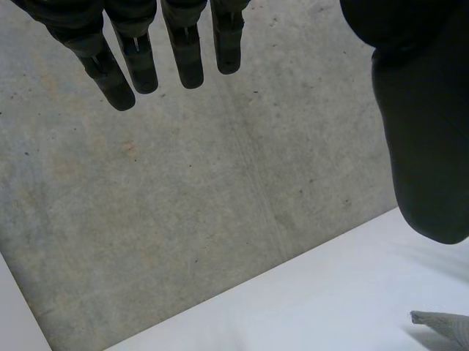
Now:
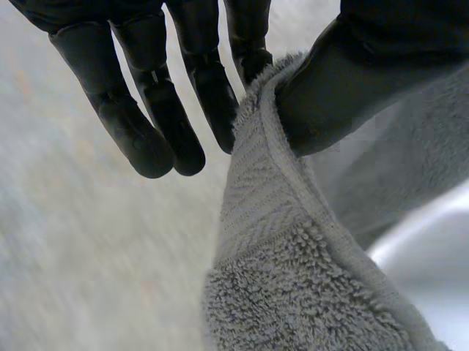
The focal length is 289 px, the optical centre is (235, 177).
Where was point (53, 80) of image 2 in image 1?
[72, 77]
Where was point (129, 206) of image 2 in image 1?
[135, 191]
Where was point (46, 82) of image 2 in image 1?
[66, 78]
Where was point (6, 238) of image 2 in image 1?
[37, 210]
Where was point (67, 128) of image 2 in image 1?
[85, 121]
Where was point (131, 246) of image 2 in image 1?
[136, 222]
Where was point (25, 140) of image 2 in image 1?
[49, 130]
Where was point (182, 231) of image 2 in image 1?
[178, 213]
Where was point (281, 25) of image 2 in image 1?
[281, 30]
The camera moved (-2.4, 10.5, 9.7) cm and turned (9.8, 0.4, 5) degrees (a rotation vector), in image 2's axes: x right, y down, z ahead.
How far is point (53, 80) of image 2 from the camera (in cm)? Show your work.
In image 1: (72, 77)
Lens distortion: small
Without the rotation = (72, 77) rotated by (-9.8, -0.4, -5) degrees = (70, 143)
Shift in y = 143 - 80 = 63 px
Pixels from centre = 143 - 177 = -34 px
Depth = (focal length * move down - pixels from centre * move ahead) / shift = (289 * 10.5 - (-34) * 9.7) / 63 = (3034.5 - (-329.8)) / 63 = 3364.3 / 63 = 53.4 cm
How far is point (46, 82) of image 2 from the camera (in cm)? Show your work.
In image 1: (66, 78)
Lens distortion: small
Without the rotation = (66, 78) rotated by (-9.8, -0.4, -5) degrees = (64, 145)
Shift in y = 145 - 82 = 63 px
Pixels from centre = 145 - 177 = -32 px
Depth = (focal length * move down - pixels from centre * move ahead) / shift = (289 * 10.5 - (-32) * 9.7) / 63 = (3034.5 - (-310.4)) / 63 = 3344.9 / 63 = 53.1 cm
